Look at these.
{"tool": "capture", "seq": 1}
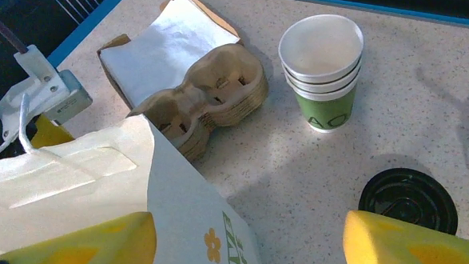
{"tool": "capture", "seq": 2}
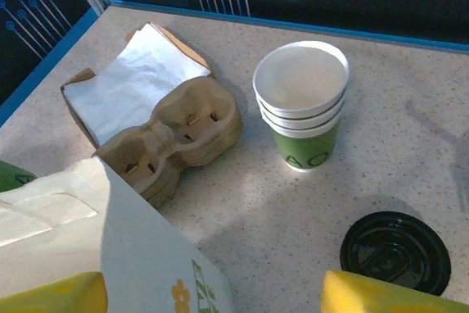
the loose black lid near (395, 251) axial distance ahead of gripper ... 176 mm.
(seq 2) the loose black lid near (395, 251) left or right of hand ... Right.
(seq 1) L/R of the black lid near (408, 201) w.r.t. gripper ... Right.
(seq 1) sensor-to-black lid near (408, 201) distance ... 332 mm.
